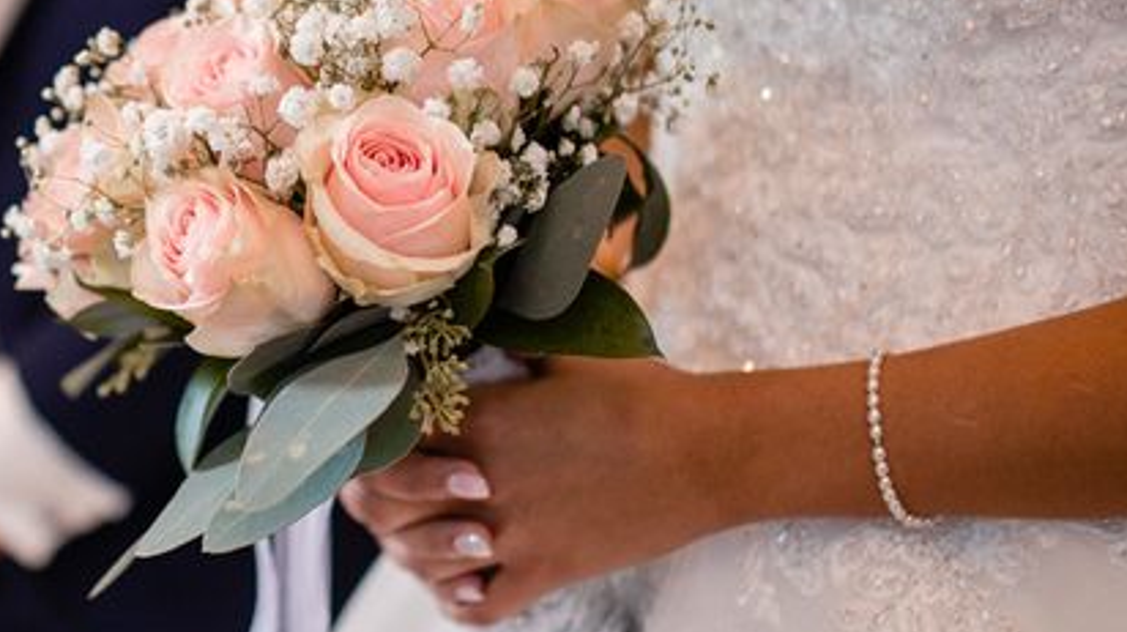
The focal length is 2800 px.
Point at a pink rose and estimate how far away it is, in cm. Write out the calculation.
Pixel: (395, 201)
Opposite edges: (351, 113), (439, 291)
Size in the image = sqrt((439 - 351)**2 + (291 - 113)**2) = 199 px
Physical size ~ 5.8 cm
Distance from the camera = focal length * physical size / size in the image = 2800 * 5.8 / 199 = 81.6 cm
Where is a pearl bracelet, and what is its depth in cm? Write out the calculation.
Pixel: (882, 458)
Opposite edges: (868, 359), (904, 529)
Size in the image = sqrt((904 - 868)**2 + (529 - 359)**2) = 174 px
Physical size ~ 5.4 cm
Distance from the camera = focal length * physical size / size in the image = 2800 * 5.4 / 174 = 86.9 cm
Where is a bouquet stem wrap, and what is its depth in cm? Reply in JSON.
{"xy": [551, 622], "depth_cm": 97.6}
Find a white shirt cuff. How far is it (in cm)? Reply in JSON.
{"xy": [15, 466], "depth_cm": 135.7}
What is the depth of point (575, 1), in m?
0.851
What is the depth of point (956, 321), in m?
0.898
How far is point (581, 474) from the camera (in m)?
0.910
